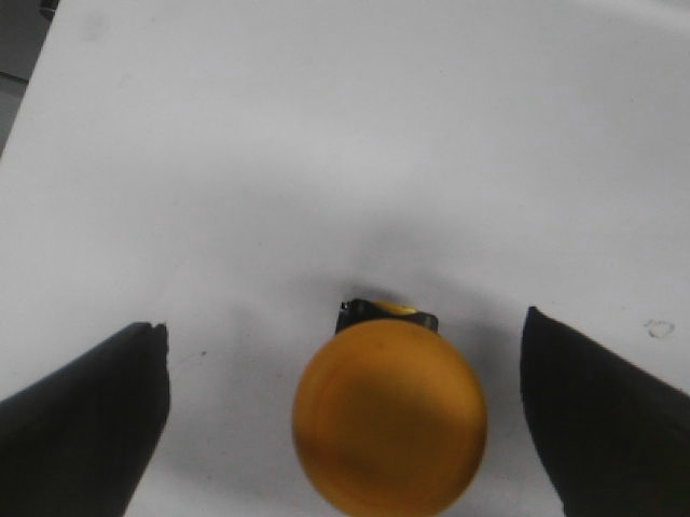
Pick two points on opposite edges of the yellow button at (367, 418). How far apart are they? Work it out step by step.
Physical span ~ 3.8 cm
Opposite edges: (293, 418), (485, 418)
Span in the image = 485 - 293 = 192 px
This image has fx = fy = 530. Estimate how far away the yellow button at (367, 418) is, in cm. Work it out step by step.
Distance = focal length * physical span / span in the image = 530 * 3.8 / 192 = 10.5 cm
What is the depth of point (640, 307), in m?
0.179
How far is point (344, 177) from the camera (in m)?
0.185
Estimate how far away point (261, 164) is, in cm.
18.6
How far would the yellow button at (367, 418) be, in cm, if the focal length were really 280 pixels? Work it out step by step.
Distance = focal length * physical span / span in the image = 280 * 3.8 / 192 = 5.5 cm
